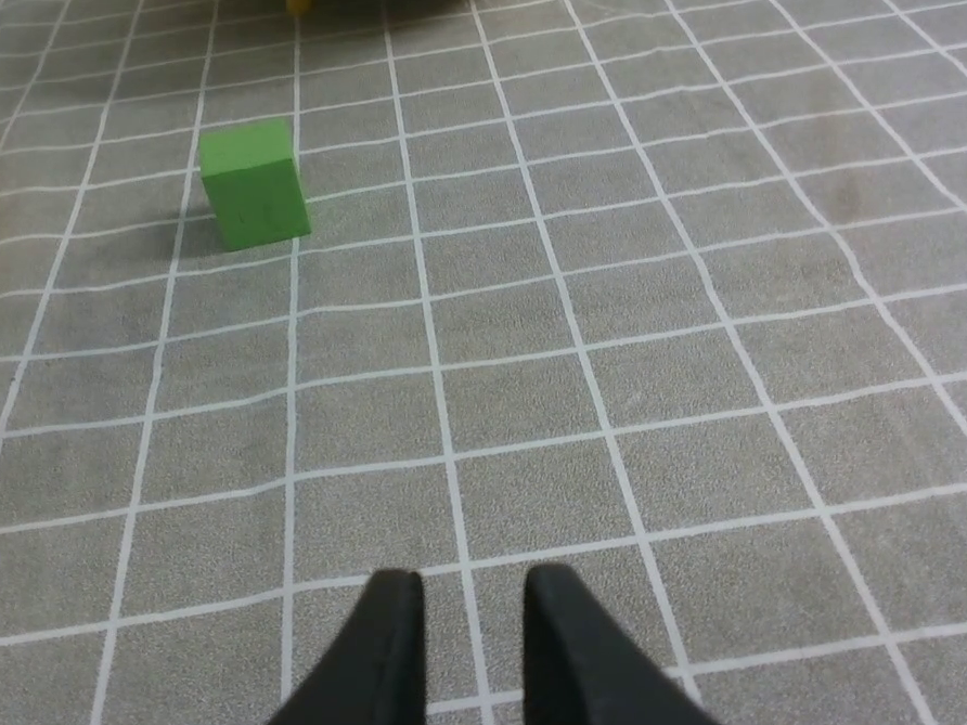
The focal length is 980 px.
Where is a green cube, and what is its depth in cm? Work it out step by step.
Position in the image: (255, 183)
Edges: (241, 125), (263, 244)
Apparent size = √((263 - 241)² + (244 - 125)²) = 121 px
Physical size ≈ 4.8 cm
Distance from the camera = focal length · physical size / apparent size = 980 · 4.8 / 121 = 38.9 cm
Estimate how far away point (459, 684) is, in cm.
23.8
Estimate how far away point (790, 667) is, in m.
0.23
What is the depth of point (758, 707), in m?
0.23
